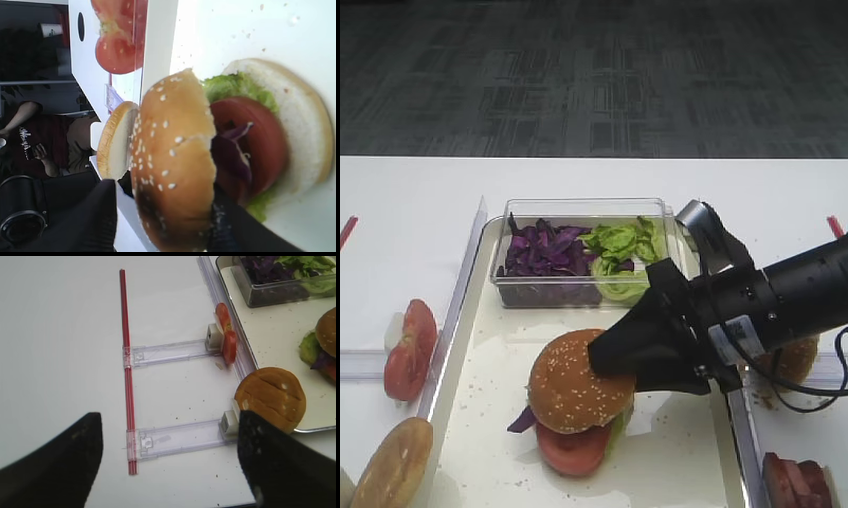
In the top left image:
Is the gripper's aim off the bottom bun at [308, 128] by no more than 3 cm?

No

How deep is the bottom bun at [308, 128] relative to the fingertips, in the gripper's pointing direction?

1.3 cm

